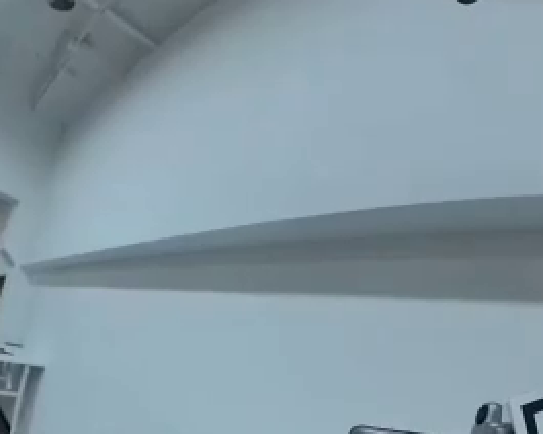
Query: need distance pixel (x=195, y=361) to pixel (x=91, y=285)
A. 81 inches
B. 166 inches
C. 39 inches
D. 342 inches
Result: C. 39 inches
Query: Roughly how far is pixel (x=140, y=355) from pixel (x=271, y=228) in the actual scene?
A. 65 inches
B. 31 inches
Result: B. 31 inches
Query: What depth does the camera see pixel (x=91, y=285) at?
A. 107 inches
B. 61 inches
C. 187 inches
D. 35 inches
Result: B. 61 inches
Query: Please tell me the depth of pixel (x=13, y=283) as seen from the camera.
A. 18 inches
B. 30 inches
C. 50 inches
D. 86 inches
Result: D. 86 inches
Query: does pixel (x=140, y=355) sit closer to the lens than pixel (x=121, y=82) does
A. No
B. Yes
Result: B. Yes
